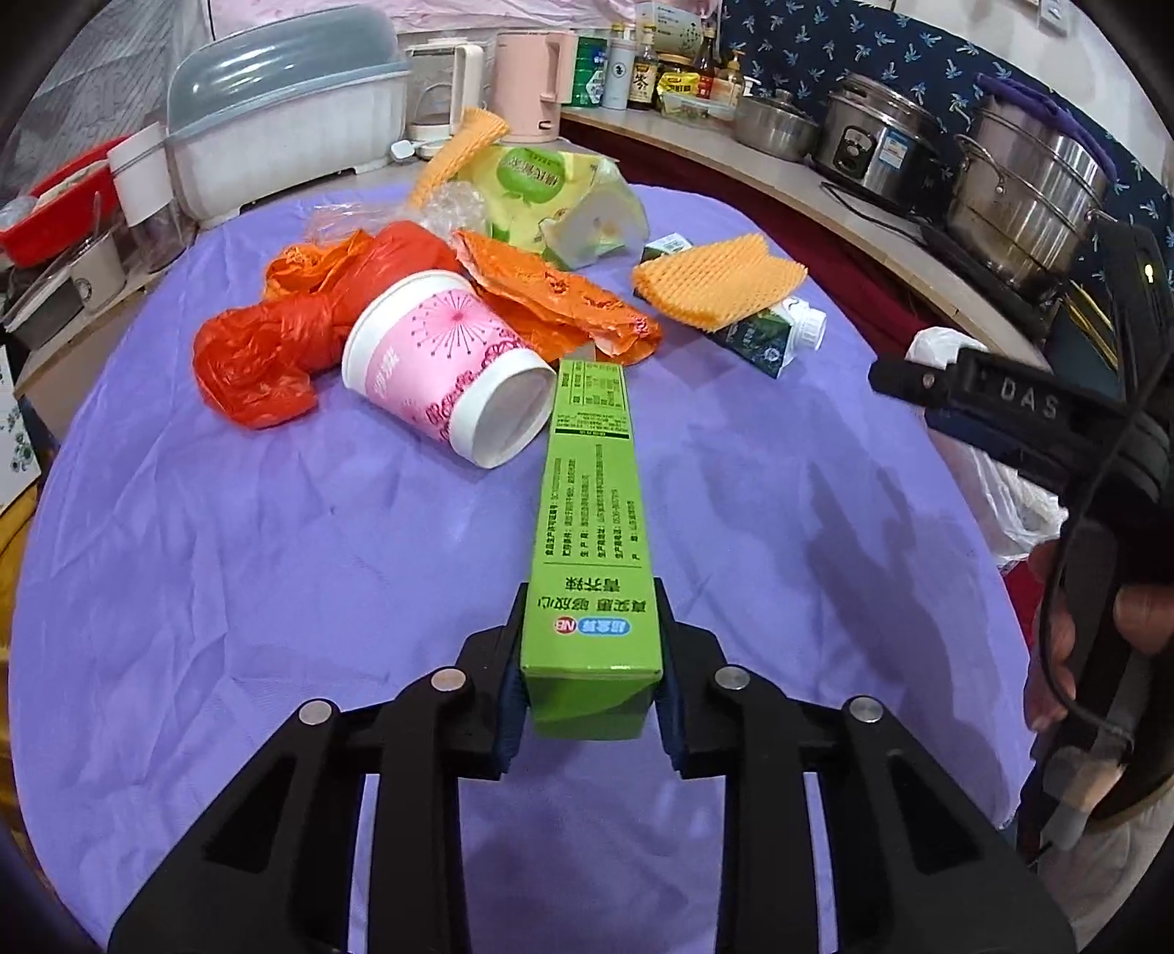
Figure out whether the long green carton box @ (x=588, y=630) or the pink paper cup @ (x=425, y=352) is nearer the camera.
the long green carton box
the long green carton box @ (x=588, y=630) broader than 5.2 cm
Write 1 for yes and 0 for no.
0
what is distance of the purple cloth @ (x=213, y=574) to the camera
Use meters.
about 0.144 m
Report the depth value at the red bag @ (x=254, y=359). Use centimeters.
about 16.8 cm
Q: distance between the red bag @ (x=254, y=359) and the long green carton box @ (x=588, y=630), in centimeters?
about 19.9 cm
